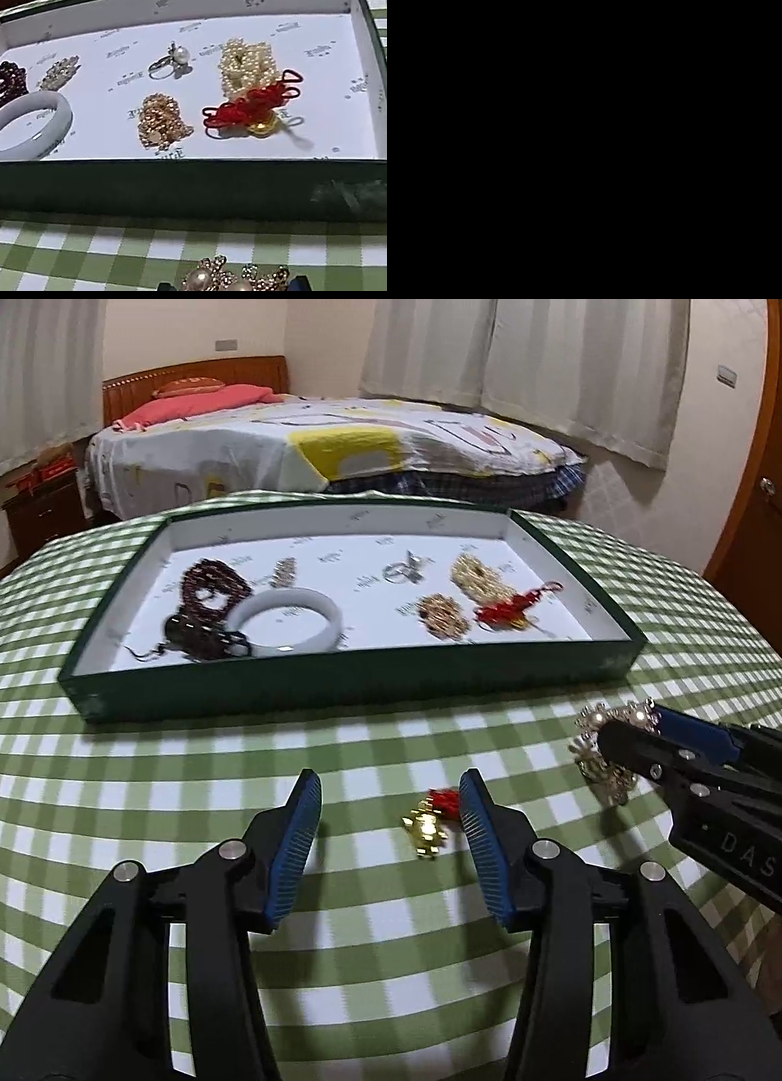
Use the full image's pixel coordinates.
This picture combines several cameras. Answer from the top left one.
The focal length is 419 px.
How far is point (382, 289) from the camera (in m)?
0.145
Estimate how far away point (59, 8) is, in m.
0.330
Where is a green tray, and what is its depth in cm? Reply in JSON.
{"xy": [135, 194], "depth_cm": 17.2}
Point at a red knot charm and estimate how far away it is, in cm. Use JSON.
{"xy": [254, 112], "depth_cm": 20.8}
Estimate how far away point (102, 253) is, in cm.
17.5
